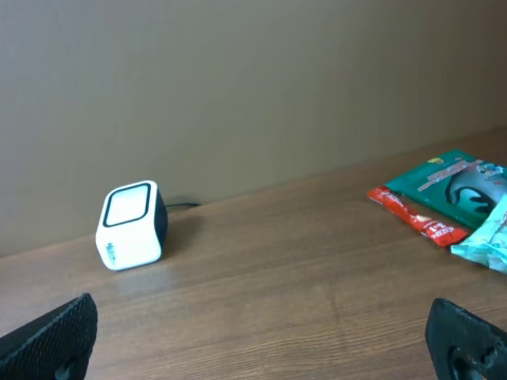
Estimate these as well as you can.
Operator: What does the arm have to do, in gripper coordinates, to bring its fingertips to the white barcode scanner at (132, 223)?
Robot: left by 7.4 in / down by 7.0 in / forward by 14.0 in
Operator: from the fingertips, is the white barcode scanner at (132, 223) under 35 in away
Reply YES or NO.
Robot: YES
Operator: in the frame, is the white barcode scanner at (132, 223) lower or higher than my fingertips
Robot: higher
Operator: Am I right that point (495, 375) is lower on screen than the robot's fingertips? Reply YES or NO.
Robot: YES
